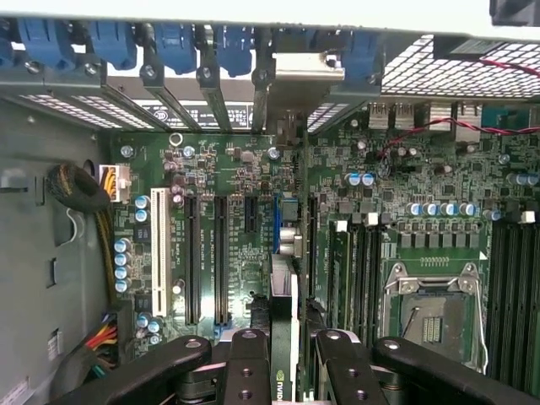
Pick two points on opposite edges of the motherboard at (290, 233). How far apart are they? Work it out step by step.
Actual size ≈ 27.5 cm
Edges: (114, 225), (491, 243)
Apparent size = sqrt((491 - 114)^2 + (243 - 225)^2) = 377 px
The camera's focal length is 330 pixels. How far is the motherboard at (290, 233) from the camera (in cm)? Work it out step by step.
Distance = focal length * actual size / apparent size = 330 * 27.5 / 377 = 24.1 cm
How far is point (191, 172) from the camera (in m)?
0.229
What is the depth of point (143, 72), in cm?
11.9
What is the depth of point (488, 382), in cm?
8.1
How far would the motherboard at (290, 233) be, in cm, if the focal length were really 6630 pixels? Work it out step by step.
Distance = focal length * actual size / apparent size = 6630 * 27.5 / 377 = 483.6 cm
